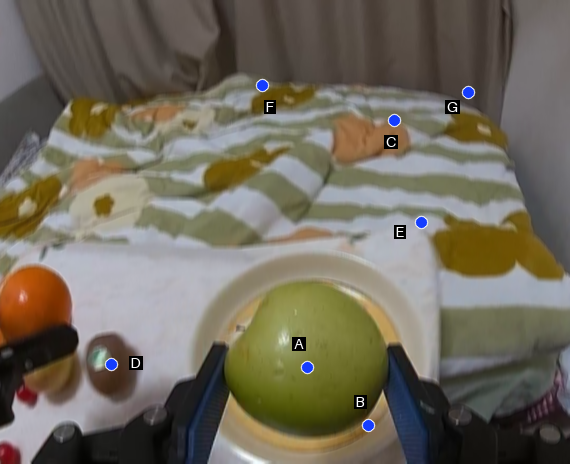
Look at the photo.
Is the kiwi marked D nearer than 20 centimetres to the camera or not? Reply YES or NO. NO
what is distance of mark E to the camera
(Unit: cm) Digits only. 54.5
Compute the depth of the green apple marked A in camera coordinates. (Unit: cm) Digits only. 8.6
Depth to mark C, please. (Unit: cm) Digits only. 87.1
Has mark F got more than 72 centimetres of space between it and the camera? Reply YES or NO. YES
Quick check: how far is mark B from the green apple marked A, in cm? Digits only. 17.5
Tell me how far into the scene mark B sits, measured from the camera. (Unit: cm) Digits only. 21.1
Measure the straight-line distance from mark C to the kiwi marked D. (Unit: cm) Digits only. 90.1
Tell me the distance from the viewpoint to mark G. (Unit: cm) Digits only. 113.3
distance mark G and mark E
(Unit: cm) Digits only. 98.6
